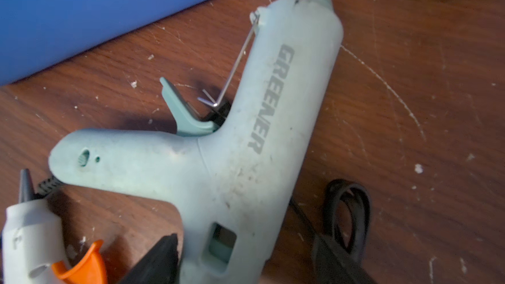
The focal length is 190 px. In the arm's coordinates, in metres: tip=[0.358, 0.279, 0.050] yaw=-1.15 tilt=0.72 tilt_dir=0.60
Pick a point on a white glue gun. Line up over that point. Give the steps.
White glue gun: at (226, 174)
Going straight down, the gripper lands at: (248, 249)
Error right in the image ≈ -0.007 m
Error up in the image ≈ 0.031 m
Image right, in the arm's axes = (cos(yaw), sin(yaw)) = (cos(-1.15), sin(-1.15)) = (0.408, -0.913)
Image up, in the arm's axes = (-sin(yaw), cos(yaw)) = (0.913, 0.408)
Move = error right * image right + error up * image up = -0.007 * (0.408, -0.913) + 0.031 * (0.913, 0.408) = (0.025, 0.019) m
Goal = tip + move = (0.358, 0.279) + (0.025, 0.019) = (0.383, 0.298) m
Length of the move = sqrt(0.025^2 + 0.019^2) = 0.031 m
Lined up before the move (within 0.02 m)? 0.031 >= 0.02, so no
